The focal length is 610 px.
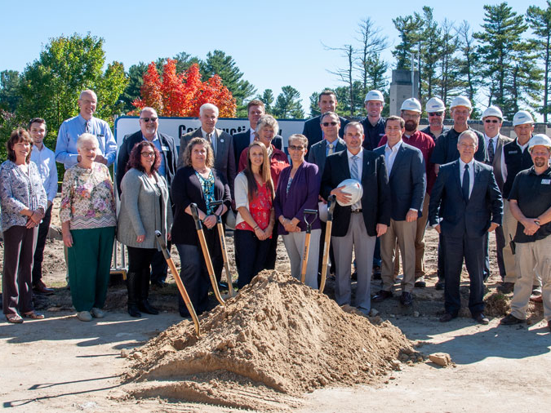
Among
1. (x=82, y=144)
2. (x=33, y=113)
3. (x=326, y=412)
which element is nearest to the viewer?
(x=326, y=412)

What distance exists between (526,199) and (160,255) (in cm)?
459

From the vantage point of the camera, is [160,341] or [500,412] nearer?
[500,412]

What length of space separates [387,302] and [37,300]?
441 cm

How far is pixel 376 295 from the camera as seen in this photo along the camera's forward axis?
24.9ft

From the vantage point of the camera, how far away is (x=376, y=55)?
51.3 meters

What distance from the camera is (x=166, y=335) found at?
5.65 meters

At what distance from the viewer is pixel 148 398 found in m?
4.46

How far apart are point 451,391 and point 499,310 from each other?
2821mm

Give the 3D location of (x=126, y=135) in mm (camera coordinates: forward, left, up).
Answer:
(8559, 2118, 1013)

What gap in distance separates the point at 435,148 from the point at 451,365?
3284mm

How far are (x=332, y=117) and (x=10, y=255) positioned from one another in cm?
405

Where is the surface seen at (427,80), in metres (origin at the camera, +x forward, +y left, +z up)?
(54.52, -13.62, 11.32)

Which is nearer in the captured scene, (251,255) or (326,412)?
(326,412)

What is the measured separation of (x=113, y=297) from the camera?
25.4 feet

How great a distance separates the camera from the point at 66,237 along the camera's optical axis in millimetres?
6783

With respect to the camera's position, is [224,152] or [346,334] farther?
[224,152]

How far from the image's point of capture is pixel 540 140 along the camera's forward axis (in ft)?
21.3

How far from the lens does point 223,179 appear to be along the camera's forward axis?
7.18 m

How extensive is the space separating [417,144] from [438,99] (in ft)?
3.11

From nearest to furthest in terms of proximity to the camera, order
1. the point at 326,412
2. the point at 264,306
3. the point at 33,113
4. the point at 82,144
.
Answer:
1. the point at 326,412
2. the point at 264,306
3. the point at 82,144
4. the point at 33,113

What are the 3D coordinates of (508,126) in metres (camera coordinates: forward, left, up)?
(33.57, -12.87, 4.39)

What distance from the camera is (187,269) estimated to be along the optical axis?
6.83 m
